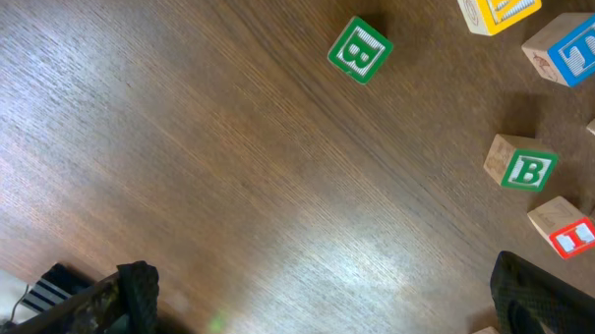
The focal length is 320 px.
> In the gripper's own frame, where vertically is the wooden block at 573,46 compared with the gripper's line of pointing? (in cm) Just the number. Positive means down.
-5.3
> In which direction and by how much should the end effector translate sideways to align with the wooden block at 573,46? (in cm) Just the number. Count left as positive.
-15.1
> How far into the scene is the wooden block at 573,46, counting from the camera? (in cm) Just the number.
18.3
